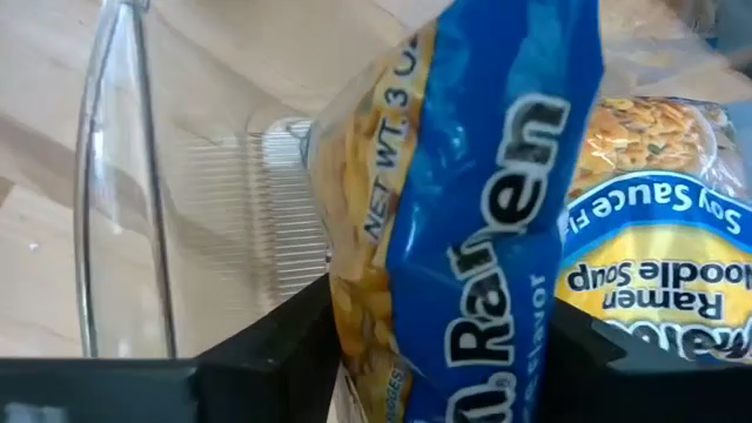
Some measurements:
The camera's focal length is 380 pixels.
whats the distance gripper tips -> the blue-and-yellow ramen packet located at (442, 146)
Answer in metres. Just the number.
0.063
